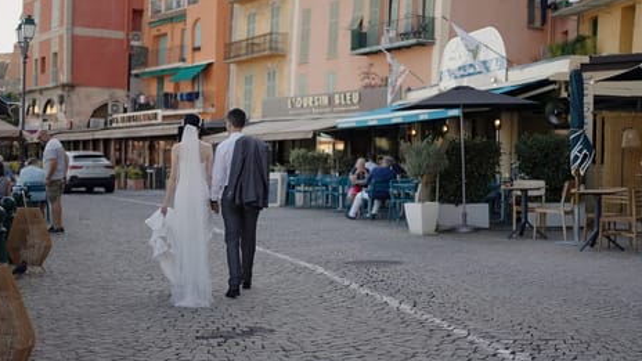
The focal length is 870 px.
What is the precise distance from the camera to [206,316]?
6.80 meters

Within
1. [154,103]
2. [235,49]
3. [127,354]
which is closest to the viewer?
[127,354]

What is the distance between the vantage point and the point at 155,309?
23.3ft

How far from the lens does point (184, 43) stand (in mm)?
44596

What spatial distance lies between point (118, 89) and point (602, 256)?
43.9 meters

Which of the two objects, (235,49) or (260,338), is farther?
(235,49)

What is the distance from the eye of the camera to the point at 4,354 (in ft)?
13.9

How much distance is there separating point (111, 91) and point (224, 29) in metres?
12.7

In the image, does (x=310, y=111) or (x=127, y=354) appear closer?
(x=127, y=354)

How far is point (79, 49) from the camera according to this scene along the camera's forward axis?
5015cm

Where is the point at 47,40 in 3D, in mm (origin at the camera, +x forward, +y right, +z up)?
(52490, -16543, 8461)

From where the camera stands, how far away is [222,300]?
297 inches

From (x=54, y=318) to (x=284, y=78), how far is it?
30.6 metres

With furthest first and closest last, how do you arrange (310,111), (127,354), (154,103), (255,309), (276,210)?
(154,103), (310,111), (276,210), (255,309), (127,354)

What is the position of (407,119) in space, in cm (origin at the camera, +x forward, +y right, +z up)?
(1980, 197, 139)

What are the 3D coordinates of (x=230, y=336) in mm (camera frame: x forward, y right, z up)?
(6010, -626, -1080)

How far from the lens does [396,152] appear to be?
2729 centimetres

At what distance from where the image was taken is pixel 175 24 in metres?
45.6

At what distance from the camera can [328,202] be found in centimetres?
2285

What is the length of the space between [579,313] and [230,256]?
3.00 m

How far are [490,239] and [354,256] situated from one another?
130 inches

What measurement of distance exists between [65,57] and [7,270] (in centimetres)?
4829

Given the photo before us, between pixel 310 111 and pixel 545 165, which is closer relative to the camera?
pixel 545 165
